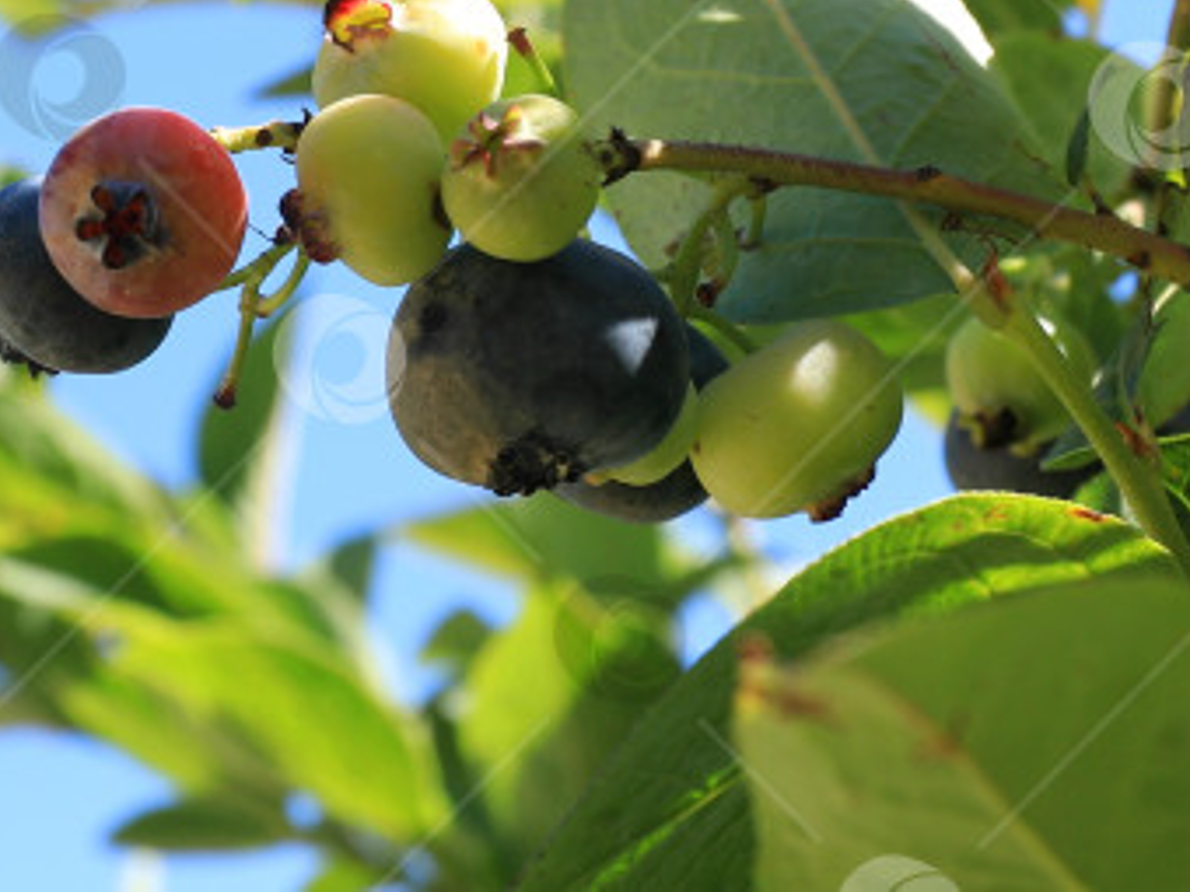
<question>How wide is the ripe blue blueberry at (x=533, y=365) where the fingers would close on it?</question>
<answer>0.014 m</answer>
